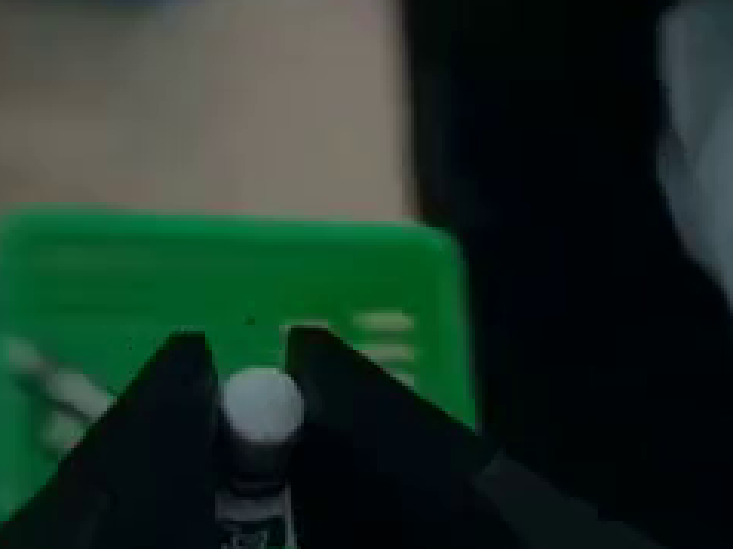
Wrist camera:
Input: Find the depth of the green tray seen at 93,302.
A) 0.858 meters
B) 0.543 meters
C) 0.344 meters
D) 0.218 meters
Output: D)
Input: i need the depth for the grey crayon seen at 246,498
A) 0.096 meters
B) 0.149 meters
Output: A)
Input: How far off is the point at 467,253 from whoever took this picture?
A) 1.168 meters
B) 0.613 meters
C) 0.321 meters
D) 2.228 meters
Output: C)
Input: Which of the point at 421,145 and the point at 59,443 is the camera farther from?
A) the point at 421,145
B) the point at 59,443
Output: A)
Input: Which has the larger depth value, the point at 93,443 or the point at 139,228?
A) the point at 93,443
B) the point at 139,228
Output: B)
